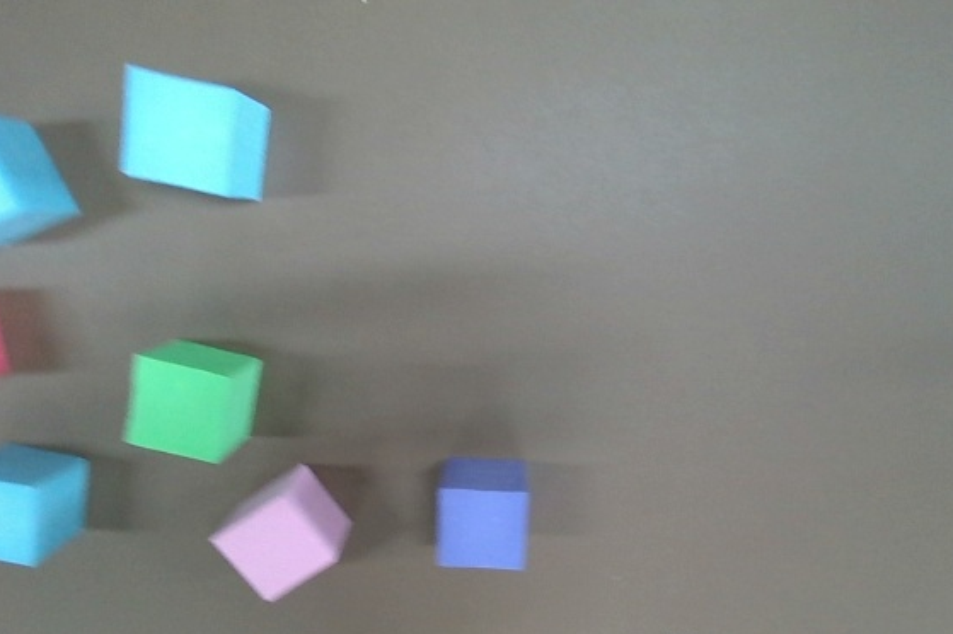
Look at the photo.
In the horizontal range covered by the light blue block at pixel (24, 493) and the purple block at pixel (282, 537), is the light blue block at pixel (24, 493) at the right or left end?
A: left
B: right
=> A
If you scanned the image starting at its left edge, which would you reach last, the light blue block at pixel (24, 493) or the light blue foam cube at pixel (195, 135)?
A: the light blue foam cube
B: the light blue block
=> A
Plotting raw top-origin pixel (x, y) centers on a standard y-up chart, which point sits nearer the chart's bottom, the green block at pixel (191, 391) or the light blue foam cube at pixel (195, 135)?
A: the green block
B: the light blue foam cube
=> B
Cropping away the lower part of the picture bit by bit, which of the green block at pixel (191, 391) or the light blue block at pixel (24, 493) is the last to remain?
A: the light blue block
B: the green block
=> B
After a vertical flip of this frame, where would the light blue foam cube at pixel (195, 135) appear: left or right?
A: right
B: left
=> B
